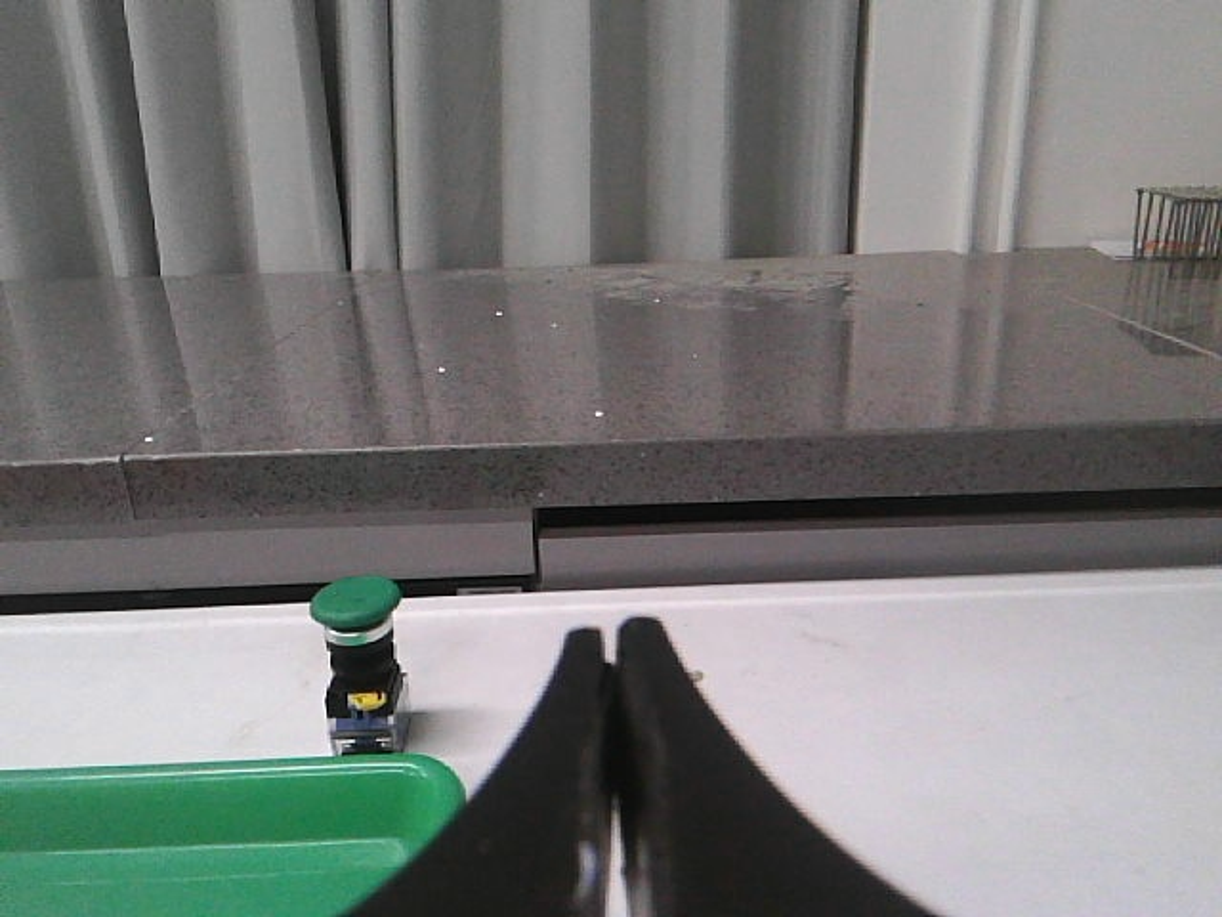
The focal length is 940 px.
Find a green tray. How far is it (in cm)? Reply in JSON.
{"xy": [287, 835], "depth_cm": 38.1}
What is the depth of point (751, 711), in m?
0.45
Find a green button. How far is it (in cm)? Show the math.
Location: (354, 602)
Edges: (312, 603), (396, 603)
Apparent size = 396 - 312 = 84 px
True size ≈ 3.7 cm
Depth = focal length · true size / apparent size = 940 · 3.7 / 84 = 41.4 cm
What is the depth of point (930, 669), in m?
0.48
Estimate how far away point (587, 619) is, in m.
0.54
